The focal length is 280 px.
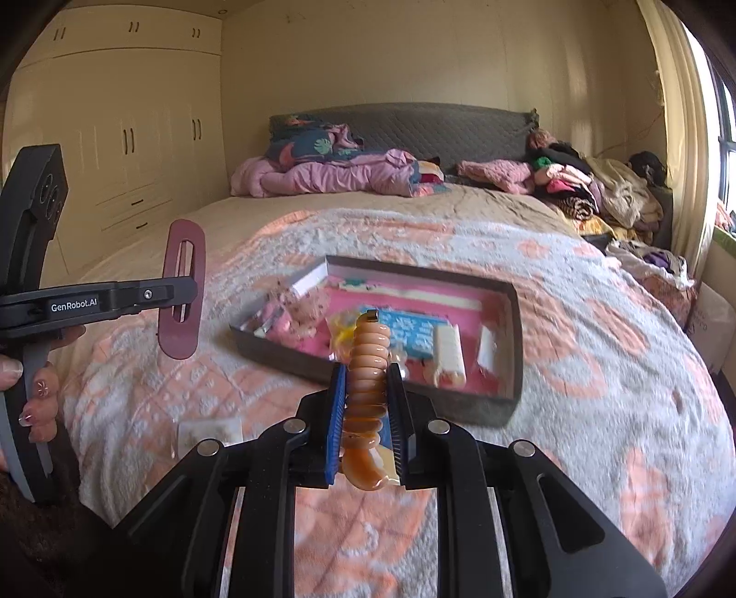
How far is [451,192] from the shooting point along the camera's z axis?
4.400 feet

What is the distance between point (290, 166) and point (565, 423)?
159.9 cm

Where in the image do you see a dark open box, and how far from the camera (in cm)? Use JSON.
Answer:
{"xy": [513, 331], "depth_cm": 28.7}

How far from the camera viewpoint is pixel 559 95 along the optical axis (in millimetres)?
1370

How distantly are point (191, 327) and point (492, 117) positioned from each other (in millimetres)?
2193

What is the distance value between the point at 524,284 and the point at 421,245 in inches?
9.74

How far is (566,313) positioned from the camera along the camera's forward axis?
1.150ft

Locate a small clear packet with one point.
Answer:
(209, 433)

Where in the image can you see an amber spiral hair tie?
(366, 363)

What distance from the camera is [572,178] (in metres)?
1.152

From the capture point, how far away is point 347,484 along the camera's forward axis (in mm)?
179

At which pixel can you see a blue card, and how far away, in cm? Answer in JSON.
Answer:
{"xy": [409, 333], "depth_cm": 32.5}

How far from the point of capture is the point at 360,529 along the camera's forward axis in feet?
0.483

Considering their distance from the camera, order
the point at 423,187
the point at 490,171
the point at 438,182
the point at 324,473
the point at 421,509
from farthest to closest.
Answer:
the point at 438,182 → the point at 490,171 → the point at 423,187 → the point at 421,509 → the point at 324,473

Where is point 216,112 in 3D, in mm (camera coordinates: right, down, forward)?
(-1547, -1966, 2135)

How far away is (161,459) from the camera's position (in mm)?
177

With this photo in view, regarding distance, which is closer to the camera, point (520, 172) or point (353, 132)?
point (520, 172)

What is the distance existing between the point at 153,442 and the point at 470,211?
1.055 metres

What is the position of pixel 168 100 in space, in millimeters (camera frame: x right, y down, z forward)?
(-1746, -1782, 1544)

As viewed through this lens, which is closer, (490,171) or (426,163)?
(490,171)

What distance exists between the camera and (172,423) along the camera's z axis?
0.210 m
